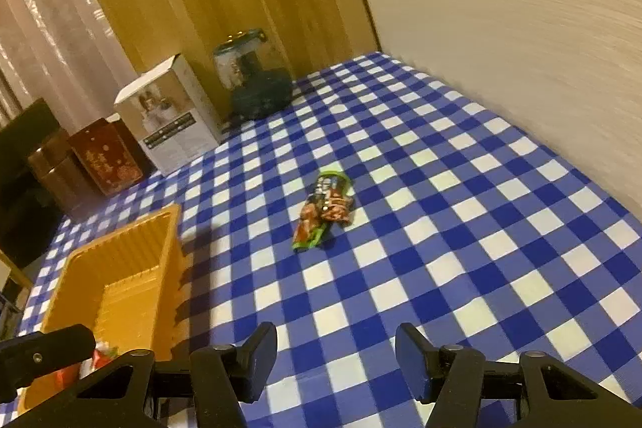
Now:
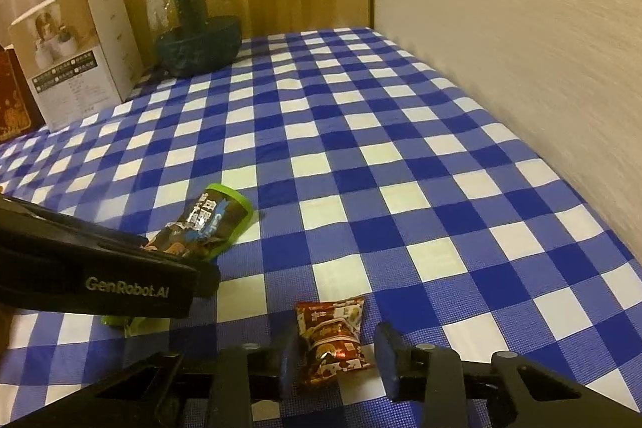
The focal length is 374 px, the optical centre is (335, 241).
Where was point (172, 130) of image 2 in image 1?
[272, 154]
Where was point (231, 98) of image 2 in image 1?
[303, 126]
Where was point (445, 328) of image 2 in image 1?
[453, 206]
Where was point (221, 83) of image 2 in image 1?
[291, 117]
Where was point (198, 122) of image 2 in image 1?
[288, 145]
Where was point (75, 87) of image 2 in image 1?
[180, 140]
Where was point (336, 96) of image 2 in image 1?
[371, 110]
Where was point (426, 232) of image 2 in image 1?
[438, 170]
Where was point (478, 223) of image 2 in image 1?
[464, 160]
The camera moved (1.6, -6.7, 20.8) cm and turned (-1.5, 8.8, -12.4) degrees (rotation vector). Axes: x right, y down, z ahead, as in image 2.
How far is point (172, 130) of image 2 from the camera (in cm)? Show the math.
Match in image 1: (272, 154)
Lens distortion: too large to triangulate
Depth by eye: about 34.5 cm
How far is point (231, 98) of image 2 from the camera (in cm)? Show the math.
Match in image 1: (303, 126)
Lens distortion: too large to triangulate
Depth by eye: about 38.4 cm
